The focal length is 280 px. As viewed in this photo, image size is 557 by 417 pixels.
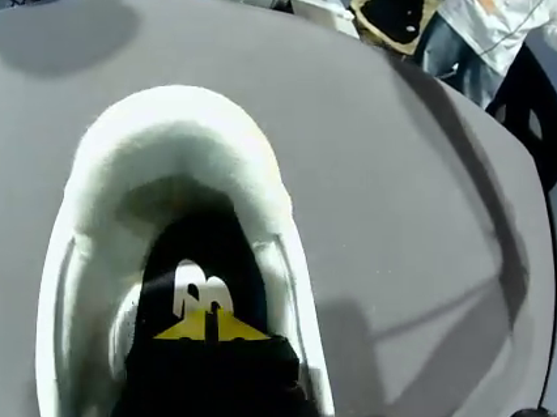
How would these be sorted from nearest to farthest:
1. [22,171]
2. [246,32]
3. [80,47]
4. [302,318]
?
1. [302,318]
2. [22,171]
3. [80,47]
4. [246,32]

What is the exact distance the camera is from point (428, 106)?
0.30m

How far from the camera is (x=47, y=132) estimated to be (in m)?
0.14

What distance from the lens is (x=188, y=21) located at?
0.696 feet

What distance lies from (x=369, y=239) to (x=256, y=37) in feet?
0.68

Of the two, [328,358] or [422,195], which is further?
[422,195]

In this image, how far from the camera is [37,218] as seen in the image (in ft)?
0.39

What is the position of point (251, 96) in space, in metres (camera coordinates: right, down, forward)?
(-0.018, -0.087, 0.202)

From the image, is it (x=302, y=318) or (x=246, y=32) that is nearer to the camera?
(x=302, y=318)

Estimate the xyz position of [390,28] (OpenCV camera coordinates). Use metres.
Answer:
(0.734, -1.064, 1.318)

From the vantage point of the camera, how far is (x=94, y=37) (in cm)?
17.3

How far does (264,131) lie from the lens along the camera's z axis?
0.20 m

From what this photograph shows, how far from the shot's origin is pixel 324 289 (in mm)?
172

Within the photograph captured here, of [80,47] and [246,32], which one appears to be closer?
[80,47]

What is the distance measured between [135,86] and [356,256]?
202 mm

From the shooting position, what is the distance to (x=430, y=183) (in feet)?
0.81

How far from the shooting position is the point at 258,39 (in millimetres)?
230

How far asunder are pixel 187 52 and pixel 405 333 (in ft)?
0.94

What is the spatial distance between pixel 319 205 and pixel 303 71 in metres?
0.13

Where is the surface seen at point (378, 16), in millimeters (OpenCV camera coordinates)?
(668, -1134, 1301)

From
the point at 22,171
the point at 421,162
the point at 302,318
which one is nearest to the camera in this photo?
the point at 302,318

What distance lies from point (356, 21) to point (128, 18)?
5.075ft

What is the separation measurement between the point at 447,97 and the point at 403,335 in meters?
0.34
